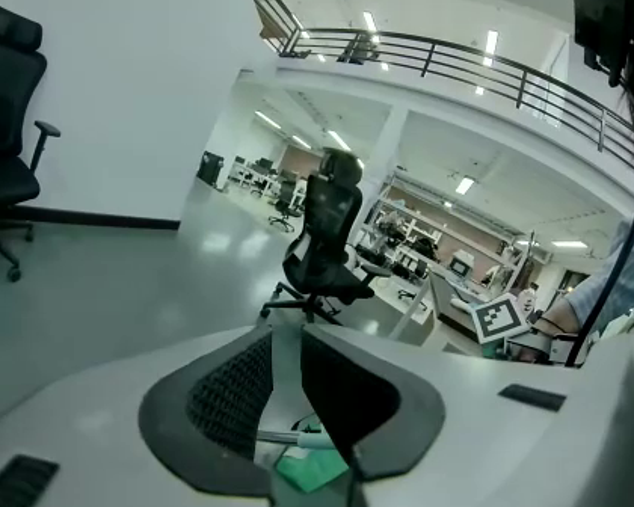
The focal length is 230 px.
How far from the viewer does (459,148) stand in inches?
118.70

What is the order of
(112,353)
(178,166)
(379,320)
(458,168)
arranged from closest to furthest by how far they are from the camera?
(112,353)
(178,166)
(379,320)
(458,168)

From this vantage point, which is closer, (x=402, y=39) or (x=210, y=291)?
(x=210, y=291)

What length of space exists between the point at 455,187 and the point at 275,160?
4.111m

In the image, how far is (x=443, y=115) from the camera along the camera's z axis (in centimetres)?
240.4

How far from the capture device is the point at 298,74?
3067 millimetres

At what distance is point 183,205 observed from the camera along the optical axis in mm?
1811

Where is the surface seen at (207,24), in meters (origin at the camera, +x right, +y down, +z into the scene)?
(-0.723, -1.592, 0.991)

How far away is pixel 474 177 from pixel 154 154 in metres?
4.950

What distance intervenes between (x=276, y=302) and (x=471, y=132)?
2998 millimetres

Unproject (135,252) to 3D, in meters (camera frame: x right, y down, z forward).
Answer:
(-1.251, 0.036, 1.296)

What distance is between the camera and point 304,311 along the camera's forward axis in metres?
1.658

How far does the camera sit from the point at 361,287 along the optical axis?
4.502 feet

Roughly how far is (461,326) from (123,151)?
2012 millimetres

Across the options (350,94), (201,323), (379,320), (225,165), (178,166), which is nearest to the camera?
(201,323)

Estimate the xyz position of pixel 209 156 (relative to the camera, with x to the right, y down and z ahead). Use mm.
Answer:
(-2204, -1981, 4056)

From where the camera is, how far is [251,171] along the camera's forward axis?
4685 millimetres

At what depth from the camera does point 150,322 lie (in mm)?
948

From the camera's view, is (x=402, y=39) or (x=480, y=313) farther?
(x=402, y=39)

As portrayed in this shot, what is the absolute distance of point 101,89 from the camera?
768 millimetres

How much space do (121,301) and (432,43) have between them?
14.795 ft

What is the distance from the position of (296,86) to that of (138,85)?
2.894m
